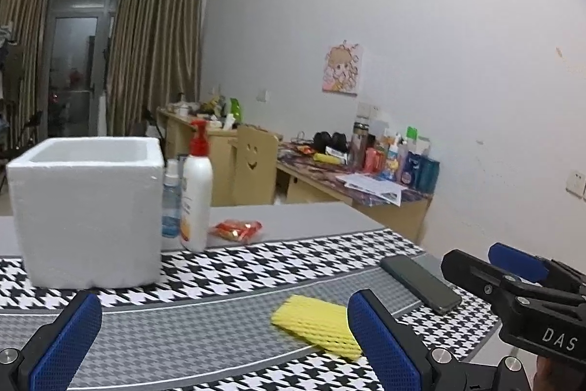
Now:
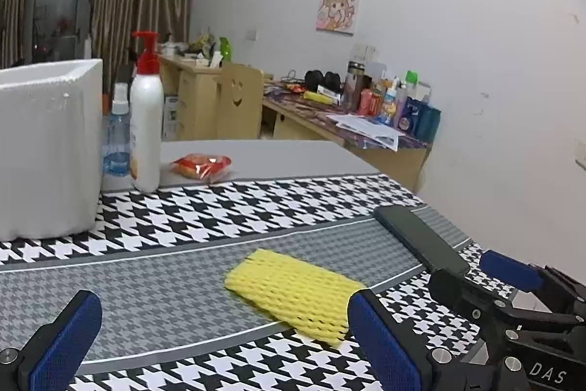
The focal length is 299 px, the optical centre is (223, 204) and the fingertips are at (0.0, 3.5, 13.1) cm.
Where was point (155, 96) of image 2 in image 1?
[208, 174]
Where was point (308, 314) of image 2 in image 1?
[334, 337]
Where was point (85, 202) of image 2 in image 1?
[153, 260]
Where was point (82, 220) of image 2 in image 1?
[151, 274]
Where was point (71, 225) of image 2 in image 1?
[142, 278]
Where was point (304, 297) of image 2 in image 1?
[331, 326]
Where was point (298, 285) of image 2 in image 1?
[326, 318]
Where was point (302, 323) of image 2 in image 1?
[330, 344]
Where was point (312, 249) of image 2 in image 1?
[332, 293]
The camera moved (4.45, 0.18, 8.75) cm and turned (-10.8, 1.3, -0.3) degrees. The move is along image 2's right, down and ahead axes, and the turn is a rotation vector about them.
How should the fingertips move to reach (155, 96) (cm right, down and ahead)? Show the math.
Match in image 1: (208, 174)
Lens distortion: too large to triangulate
Depth by eye ~ 31.1 cm
Right of the camera ~ -7.5 cm
Down from the camera ~ -12.0 cm
From the fingertips = (right, down, depth) - fingertips = (-7.5, -12.0, 31.1) - (0.0, 3.5, 13.1) = (-7.5, -15.5, 18.0) cm
Between the fingers? no
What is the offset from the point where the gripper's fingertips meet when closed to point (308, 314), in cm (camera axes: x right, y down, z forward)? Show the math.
Match in image 1: (334, 337)
Lens distortion: too large to triangulate
Depth by eye ~ 21.5 cm
Right of the camera ~ 6.6 cm
Down from the camera ~ 8.5 cm
From the fingertips = (right, down, depth) - fingertips = (6.6, 8.5, 21.5) - (0.0, 3.5, 13.1) = (6.6, 5.0, 8.4) cm
Between the fingers? no
